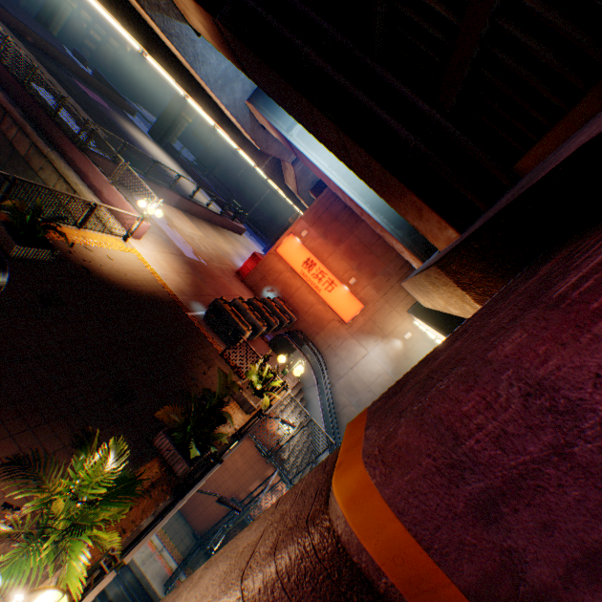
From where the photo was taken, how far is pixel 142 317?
10.0m

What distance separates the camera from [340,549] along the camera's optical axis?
219 centimetres

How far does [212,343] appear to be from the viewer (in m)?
12.0

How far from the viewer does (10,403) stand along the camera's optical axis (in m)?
5.45

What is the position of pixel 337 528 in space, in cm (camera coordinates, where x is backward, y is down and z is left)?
(-222, 165, -27)

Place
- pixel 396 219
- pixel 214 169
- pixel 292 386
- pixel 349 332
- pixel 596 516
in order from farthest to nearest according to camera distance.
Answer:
pixel 214 169, pixel 349 332, pixel 292 386, pixel 396 219, pixel 596 516

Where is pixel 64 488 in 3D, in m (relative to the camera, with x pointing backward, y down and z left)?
(-3.48, 2.13, 2.68)

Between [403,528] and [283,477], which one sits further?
[283,477]

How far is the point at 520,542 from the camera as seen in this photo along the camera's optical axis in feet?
5.96

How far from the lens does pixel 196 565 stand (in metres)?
11.7

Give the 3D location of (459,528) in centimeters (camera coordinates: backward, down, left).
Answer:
(-190, 142, -99)

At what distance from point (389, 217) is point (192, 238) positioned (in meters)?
13.7

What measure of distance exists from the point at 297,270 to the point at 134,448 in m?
14.6

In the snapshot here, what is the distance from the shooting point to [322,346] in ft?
64.6

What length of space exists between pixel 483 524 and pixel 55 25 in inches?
2660

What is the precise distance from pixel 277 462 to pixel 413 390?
10.7m

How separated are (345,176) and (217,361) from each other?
843cm

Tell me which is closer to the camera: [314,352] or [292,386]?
[292,386]

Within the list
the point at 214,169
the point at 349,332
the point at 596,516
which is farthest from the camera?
the point at 214,169

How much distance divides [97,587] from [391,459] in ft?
13.0

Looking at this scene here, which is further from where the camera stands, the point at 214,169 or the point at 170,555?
the point at 214,169

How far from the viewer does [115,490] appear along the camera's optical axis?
4.15 metres

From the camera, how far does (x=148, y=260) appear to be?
1330 centimetres
